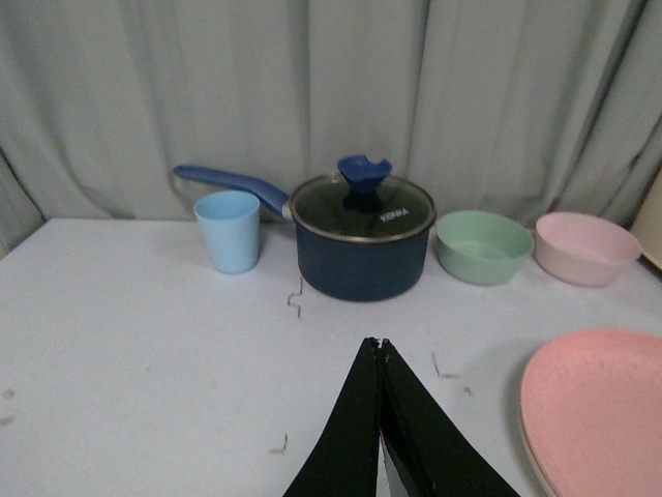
Which is the closer of the two, the point at [56, 315] or the point at [94, 152]? Answer: the point at [56, 315]
is the point at [339, 324] closer than 14 inches to the camera
True or false? Answer: false
What depth would a depth sensor at the camera report for the point at [423, 93]? Answer: approximately 18.4 inches
